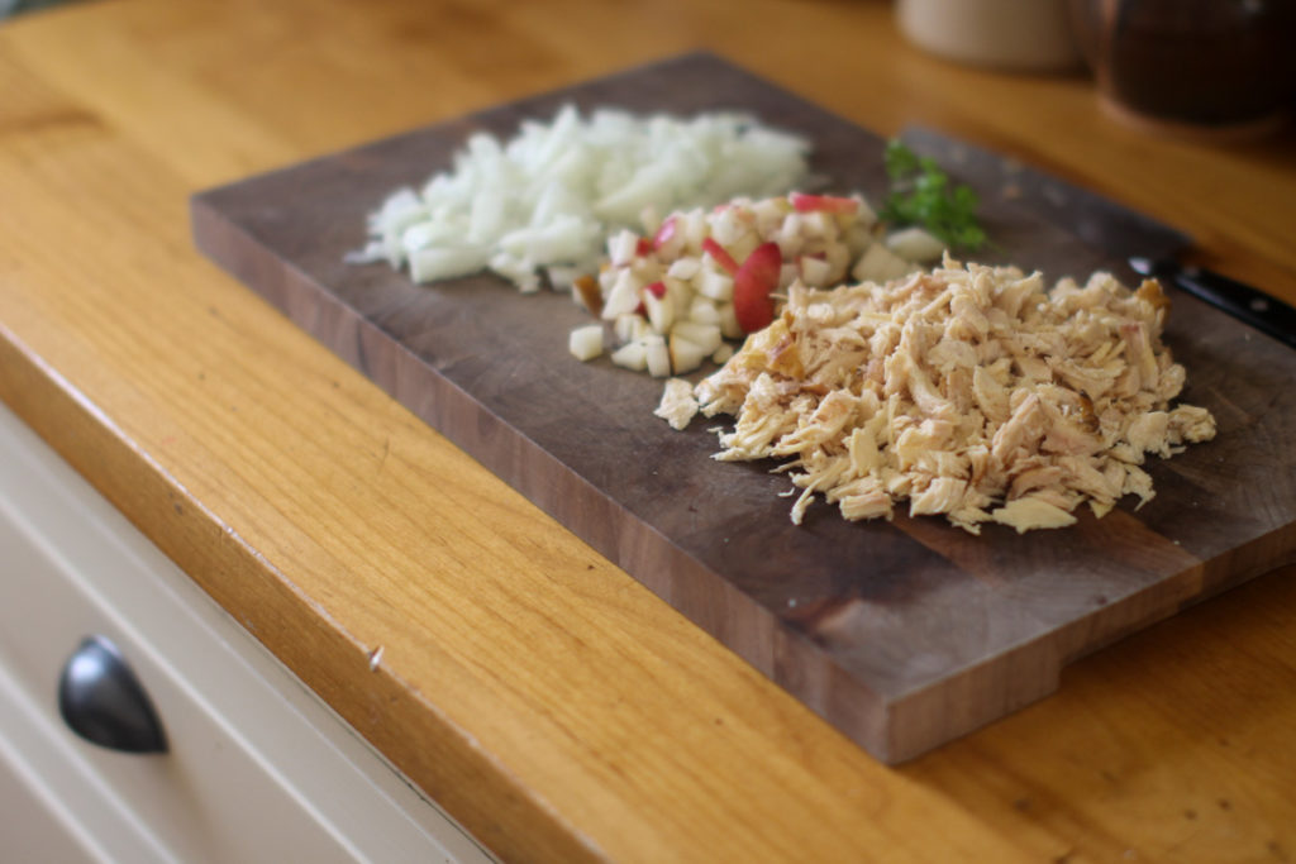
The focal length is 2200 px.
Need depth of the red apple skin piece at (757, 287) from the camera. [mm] about 832mm
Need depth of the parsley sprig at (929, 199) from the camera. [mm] about 900mm
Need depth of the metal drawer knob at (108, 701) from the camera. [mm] about 837mm
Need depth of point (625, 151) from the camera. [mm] about 937mm
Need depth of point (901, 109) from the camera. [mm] about 1081mm
